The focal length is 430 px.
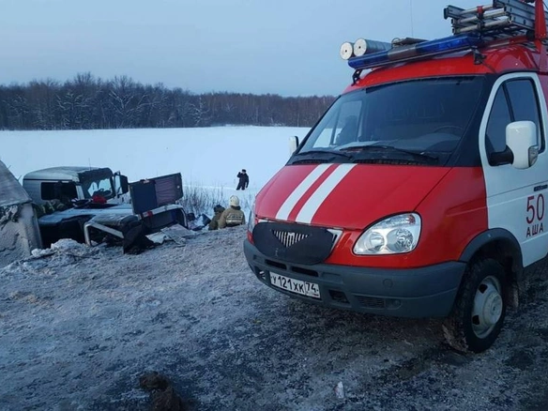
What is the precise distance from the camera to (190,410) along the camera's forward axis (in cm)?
285

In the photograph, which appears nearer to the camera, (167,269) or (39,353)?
(39,353)

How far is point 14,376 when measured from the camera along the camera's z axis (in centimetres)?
340

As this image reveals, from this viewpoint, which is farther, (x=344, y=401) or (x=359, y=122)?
(x=359, y=122)

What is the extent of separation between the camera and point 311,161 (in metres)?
3.85

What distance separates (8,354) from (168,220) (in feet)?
20.3

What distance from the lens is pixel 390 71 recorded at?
4.20 m

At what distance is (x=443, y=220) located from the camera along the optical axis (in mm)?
2886

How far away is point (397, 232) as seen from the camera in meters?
2.85

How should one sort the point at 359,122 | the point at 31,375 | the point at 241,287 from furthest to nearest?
the point at 241,287 → the point at 359,122 → the point at 31,375

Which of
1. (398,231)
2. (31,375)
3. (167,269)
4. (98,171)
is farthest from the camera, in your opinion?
(98,171)

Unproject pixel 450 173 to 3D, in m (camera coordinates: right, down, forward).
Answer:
(1.24, -0.23, 3.01)

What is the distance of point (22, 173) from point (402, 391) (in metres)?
37.0

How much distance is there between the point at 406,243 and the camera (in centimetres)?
284

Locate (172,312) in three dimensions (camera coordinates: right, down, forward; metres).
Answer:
(-1.06, 1.11, 4.54)

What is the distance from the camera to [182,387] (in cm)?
313

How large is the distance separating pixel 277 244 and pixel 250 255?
0.45 m

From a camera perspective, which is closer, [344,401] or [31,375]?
[344,401]

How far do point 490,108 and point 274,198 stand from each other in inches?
72.7

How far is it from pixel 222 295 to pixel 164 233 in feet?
12.4

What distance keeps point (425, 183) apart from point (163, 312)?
298 cm

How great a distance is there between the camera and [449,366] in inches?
126

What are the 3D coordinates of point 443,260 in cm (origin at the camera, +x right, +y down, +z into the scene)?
(114, 37, 291)
